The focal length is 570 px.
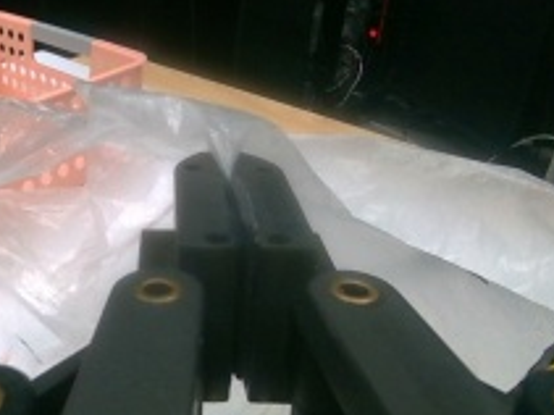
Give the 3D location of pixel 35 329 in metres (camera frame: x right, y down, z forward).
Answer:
(-0.124, 0.063, 0.280)

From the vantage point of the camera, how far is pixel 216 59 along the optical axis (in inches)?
68.53

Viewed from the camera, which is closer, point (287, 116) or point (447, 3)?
point (287, 116)

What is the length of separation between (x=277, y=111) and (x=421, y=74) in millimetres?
1448

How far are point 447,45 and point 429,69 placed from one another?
93 mm

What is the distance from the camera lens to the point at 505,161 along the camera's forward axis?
179.3 centimetres

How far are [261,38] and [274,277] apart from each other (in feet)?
5.970

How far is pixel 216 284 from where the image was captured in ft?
0.263

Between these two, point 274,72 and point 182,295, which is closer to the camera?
point 182,295

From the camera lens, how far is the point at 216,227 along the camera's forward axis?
0.085 m

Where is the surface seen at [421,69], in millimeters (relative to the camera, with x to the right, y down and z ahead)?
(449, -440, 1902)

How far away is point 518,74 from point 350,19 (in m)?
0.561

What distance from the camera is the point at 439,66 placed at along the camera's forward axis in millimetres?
1858

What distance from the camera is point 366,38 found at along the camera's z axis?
1.982 meters

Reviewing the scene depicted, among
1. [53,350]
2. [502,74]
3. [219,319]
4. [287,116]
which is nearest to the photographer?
[219,319]

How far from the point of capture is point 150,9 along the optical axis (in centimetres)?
144.3

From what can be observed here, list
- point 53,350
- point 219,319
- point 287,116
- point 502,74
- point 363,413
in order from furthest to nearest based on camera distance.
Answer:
1. point 502,74
2. point 287,116
3. point 53,350
4. point 219,319
5. point 363,413

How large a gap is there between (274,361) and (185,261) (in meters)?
0.019

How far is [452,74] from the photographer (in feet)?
6.020

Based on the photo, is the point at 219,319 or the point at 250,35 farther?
the point at 250,35

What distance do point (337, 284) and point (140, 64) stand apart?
353 mm

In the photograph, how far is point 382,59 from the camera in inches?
77.98

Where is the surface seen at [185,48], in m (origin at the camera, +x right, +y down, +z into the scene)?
(-0.264, -0.457, 1.606)
